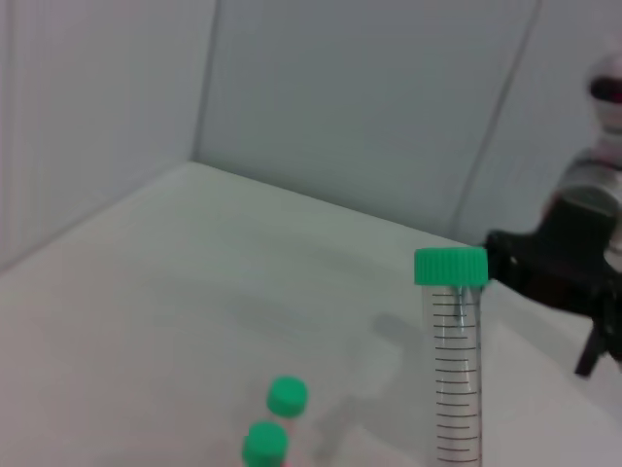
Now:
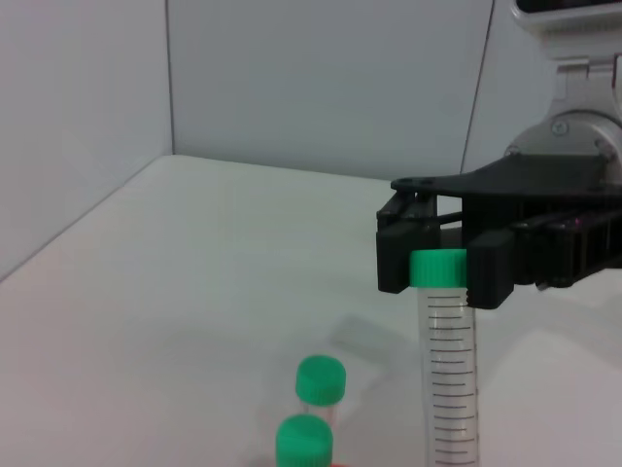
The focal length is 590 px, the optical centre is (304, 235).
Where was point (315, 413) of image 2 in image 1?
[278, 422]
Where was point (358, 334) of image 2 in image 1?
[330, 357]
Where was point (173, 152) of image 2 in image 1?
[194, 159]
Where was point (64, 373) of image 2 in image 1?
[72, 349]
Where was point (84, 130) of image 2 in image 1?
[119, 133]
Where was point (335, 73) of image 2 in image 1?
[354, 114]
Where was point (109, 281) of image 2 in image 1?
[120, 273]
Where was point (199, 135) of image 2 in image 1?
[220, 147]
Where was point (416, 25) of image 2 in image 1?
[433, 85]
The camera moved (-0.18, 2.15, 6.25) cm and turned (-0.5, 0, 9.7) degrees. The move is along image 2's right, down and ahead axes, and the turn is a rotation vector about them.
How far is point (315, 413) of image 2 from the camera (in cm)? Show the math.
Match in image 1: (278, 422)
Lens distortion: small
Corrected for the turn = (278, 422) rotated by (0.5, 0, -9.7) degrees = (309, 418)
Disparity in x = 309 − 315 = -6 px, too small to triangulate
Depth by eye ≈ 24.8 cm
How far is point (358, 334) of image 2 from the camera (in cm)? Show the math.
Match in image 1: (330, 357)
Lens distortion: small
Corrected for the turn = (330, 357) rotated by (0.5, 0, -9.7) degrees = (350, 346)
Disparity in y = 346 − 334 = 12 px
Pixels from centre = 346 − 235 = 111 px
Depth = (focal length × move down − pixels from centre × move ahead) ÷ disparity = (590 × 2.15 − 111 × 6.25) ÷ 12 = (1268.5 − 693.75) ÷ 12 = 574.75 ÷ 12 = 47.9 cm
